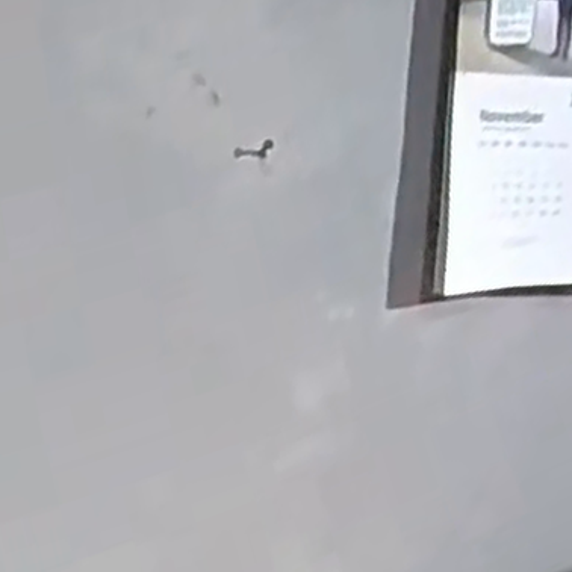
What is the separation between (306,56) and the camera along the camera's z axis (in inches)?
36.17

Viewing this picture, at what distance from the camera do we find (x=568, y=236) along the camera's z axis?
42.10 inches

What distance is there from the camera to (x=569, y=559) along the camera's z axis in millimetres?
1558

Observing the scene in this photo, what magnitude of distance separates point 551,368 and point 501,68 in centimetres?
59.6

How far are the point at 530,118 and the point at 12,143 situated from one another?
1.441 feet

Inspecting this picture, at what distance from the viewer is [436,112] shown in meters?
0.98

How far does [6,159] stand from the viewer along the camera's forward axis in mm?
813

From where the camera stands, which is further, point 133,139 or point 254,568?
point 254,568

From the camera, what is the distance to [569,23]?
99.9 cm

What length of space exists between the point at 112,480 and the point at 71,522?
0.04m

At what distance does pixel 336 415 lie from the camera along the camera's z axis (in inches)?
41.02

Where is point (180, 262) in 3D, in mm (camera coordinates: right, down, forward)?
(-81, -18, 917)

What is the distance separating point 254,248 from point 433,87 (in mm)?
203

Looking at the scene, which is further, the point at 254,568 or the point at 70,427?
the point at 254,568

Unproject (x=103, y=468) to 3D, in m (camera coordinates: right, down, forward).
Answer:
(-0.139, 0.139, 0.899)

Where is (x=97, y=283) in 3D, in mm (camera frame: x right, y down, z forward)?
(-140, -1, 882)

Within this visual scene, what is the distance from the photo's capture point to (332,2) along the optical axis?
919 millimetres

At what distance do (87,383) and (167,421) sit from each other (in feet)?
0.26

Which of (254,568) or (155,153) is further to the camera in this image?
(254,568)

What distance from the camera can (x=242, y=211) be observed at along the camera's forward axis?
93.0 cm

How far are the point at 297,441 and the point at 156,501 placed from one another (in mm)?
139
